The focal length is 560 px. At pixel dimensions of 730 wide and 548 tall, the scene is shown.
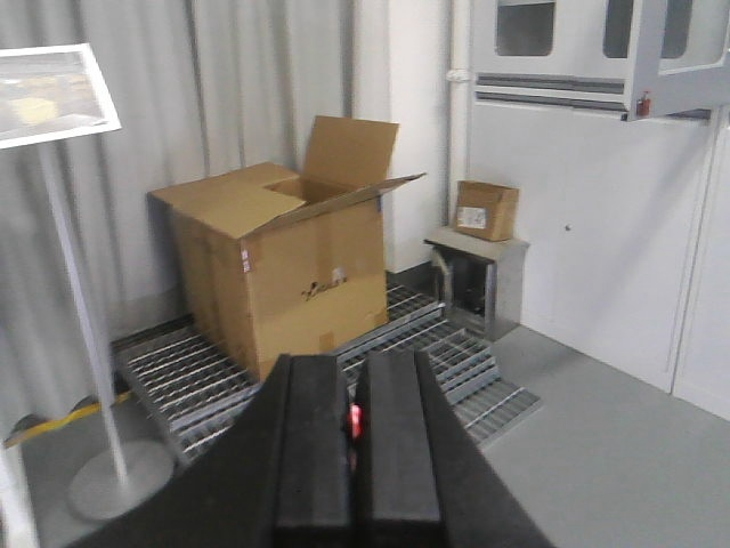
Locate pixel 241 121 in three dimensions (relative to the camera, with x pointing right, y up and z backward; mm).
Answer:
(-391, 446, -1989)

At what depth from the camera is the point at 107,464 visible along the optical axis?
1.581 m

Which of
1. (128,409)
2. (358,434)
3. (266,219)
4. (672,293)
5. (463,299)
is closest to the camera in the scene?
(358,434)

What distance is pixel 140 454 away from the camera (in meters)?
1.605

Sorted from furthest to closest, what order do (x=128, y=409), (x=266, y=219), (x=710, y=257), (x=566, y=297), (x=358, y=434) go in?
(x=566, y=297) > (x=128, y=409) > (x=710, y=257) > (x=266, y=219) > (x=358, y=434)

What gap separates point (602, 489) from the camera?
143.8cm

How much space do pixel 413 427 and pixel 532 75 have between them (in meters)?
1.981

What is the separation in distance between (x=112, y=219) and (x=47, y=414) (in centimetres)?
64.2

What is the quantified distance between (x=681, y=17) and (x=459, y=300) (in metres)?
1.180

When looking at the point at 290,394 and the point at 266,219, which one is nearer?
the point at 290,394

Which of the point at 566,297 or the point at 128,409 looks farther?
the point at 566,297

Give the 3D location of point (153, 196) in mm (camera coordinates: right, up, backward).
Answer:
(-659, 169, -1873)

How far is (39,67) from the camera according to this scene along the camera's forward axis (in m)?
1.157

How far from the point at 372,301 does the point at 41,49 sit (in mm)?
1088

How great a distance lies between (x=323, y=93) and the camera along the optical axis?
6.718 ft

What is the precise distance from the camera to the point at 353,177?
178.8 centimetres

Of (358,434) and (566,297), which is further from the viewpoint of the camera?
(566,297)

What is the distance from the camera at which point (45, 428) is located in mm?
1759

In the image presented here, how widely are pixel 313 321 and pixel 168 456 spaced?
550mm

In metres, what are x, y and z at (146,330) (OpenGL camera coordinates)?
(-0.717, -0.289, -1.972)

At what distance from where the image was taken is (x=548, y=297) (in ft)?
6.763

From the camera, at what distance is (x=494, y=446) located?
5.237ft

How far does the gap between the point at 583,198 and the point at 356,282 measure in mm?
798
